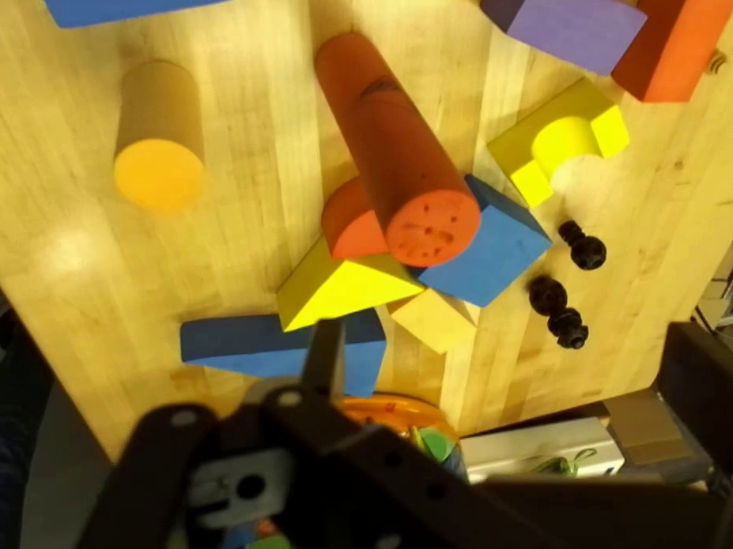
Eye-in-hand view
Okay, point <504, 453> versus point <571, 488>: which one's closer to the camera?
Point <571, 488>.
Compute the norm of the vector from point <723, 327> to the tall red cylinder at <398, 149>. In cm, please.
Roughly 234.7 cm.
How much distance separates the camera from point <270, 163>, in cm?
Roughly 35.5 cm.
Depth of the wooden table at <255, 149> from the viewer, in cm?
Roughly 34.6 cm.
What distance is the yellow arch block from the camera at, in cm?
Roughly 37.0 cm.
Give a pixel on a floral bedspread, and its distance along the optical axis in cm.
Not in this picture.
